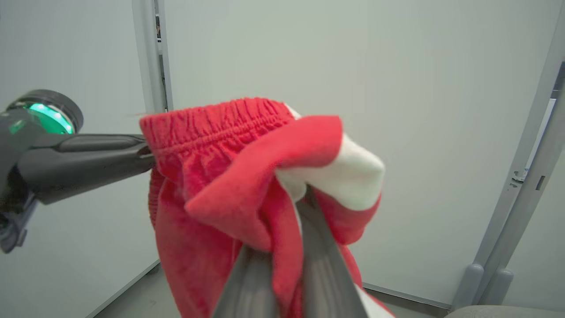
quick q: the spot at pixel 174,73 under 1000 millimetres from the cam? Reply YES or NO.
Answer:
YES.
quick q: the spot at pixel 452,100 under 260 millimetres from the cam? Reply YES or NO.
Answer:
NO.
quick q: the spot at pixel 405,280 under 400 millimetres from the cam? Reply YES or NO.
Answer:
NO.
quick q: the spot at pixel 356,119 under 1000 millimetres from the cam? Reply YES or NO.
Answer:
YES.
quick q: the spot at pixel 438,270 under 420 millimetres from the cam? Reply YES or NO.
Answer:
NO.
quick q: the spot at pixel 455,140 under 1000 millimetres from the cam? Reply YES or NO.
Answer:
YES.
